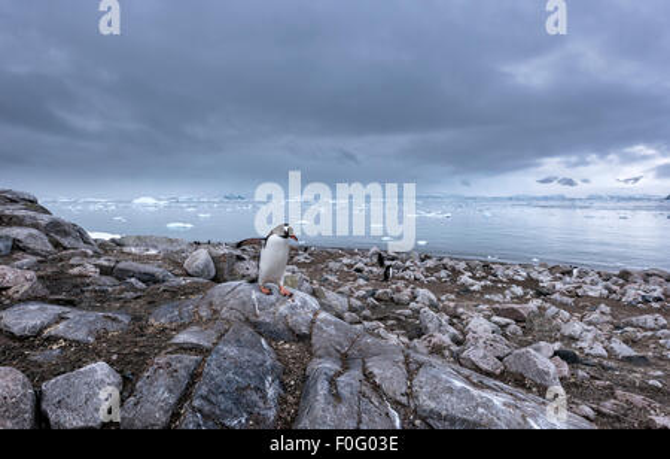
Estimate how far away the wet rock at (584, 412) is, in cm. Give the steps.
Edges: (572, 405), (596, 417)
Real size: about 36.2 cm
Size in the image = sqrt((596 - 572)^2 + (417 - 405)^2) = 27 px
Focal length: about 330 px
Depth = focal length * real size / size in the image = 330 * 36.2 / 27 = 442.4 cm
